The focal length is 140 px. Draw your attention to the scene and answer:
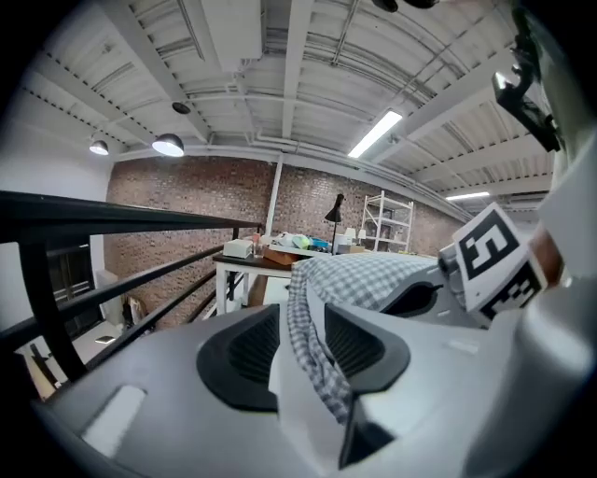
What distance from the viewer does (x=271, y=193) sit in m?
2.816

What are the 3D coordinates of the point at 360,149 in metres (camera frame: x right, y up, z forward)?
(0.927, 1.381, 1.955)

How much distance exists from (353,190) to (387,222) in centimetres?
111.2

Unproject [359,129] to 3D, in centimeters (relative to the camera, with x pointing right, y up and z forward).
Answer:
(105.4, 197.7, 213.3)

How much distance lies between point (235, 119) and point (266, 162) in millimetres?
1127

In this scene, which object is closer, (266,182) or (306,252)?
(306,252)

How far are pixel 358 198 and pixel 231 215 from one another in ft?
9.663

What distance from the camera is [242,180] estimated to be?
2838 millimetres

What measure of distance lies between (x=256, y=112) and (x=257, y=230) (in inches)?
88.20

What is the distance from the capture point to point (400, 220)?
341.3 cm

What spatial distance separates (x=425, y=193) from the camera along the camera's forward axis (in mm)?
3202

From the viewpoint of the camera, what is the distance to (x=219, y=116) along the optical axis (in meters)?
2.037

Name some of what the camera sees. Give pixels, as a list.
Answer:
- pillowcase (374,275)

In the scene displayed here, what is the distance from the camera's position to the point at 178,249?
2.721 metres

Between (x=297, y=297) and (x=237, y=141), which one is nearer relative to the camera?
(x=297, y=297)

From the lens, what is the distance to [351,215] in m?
3.210

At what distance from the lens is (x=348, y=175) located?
3.123 metres

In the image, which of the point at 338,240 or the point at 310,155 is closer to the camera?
the point at 338,240
